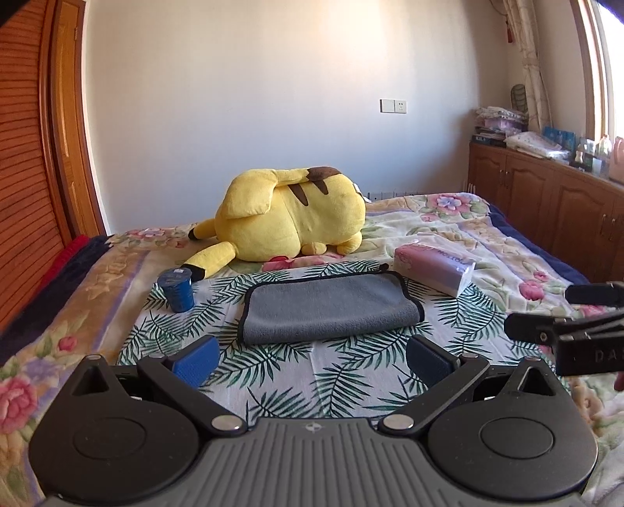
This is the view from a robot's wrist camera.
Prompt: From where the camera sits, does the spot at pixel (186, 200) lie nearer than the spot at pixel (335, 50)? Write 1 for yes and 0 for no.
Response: 0

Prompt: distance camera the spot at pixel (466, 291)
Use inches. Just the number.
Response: 20.2

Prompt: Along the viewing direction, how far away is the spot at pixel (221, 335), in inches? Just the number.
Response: 17.1

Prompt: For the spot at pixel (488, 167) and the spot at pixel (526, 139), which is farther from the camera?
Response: spot at pixel (488, 167)

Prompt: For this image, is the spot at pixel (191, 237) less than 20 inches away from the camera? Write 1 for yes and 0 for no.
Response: 0

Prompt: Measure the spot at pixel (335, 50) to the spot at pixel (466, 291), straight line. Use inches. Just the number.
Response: 59.1

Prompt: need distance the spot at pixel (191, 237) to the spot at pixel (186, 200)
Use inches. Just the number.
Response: 36.0

